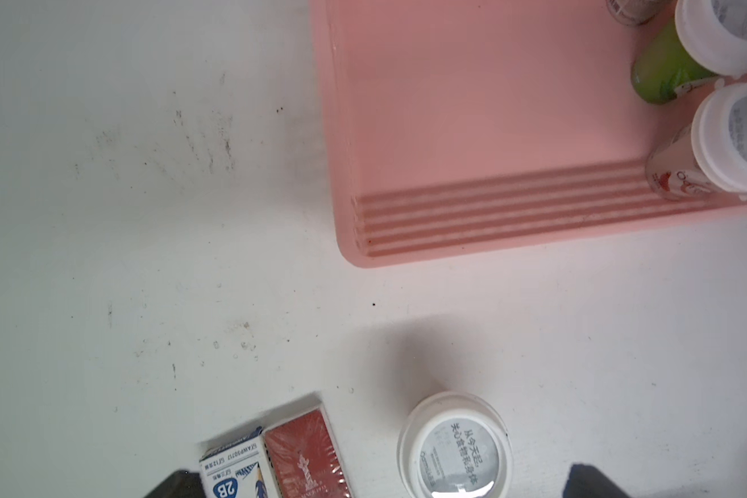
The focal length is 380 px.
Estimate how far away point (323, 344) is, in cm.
30.7
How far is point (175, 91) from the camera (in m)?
0.326
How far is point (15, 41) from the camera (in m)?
0.326
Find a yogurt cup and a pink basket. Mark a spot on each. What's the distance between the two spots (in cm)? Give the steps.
Yogurt cup: at (452, 440), depth ≈ 23.3 cm
Pink basket: at (494, 133), depth ≈ 32.8 cm
Difference across the image ≈ 21.3 cm
Depth difference = 32.8 - 23.3 = 9.5 cm
Total distance = sqrt(difference across the image^2 + depth difference^2) = sqrt(21.3^2 + 9.5^2) = 23.3 cm
